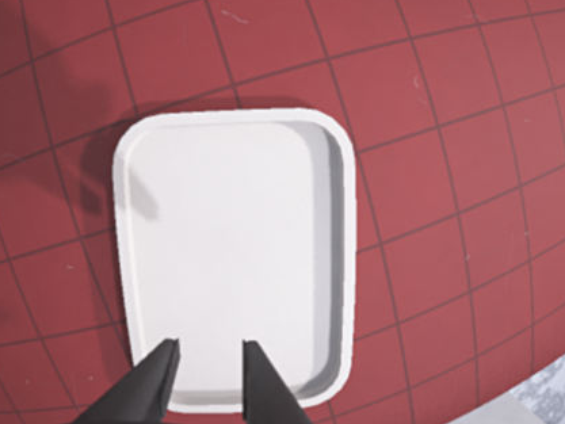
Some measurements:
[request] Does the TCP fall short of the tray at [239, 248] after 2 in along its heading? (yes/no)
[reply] yes
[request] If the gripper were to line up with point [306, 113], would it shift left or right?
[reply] right
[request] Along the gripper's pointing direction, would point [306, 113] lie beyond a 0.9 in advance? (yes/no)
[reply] yes
